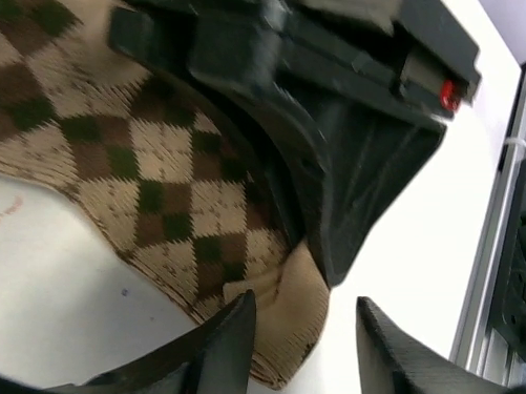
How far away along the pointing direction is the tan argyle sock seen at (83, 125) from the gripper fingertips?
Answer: 46mm
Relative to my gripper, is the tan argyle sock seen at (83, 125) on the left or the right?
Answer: Left
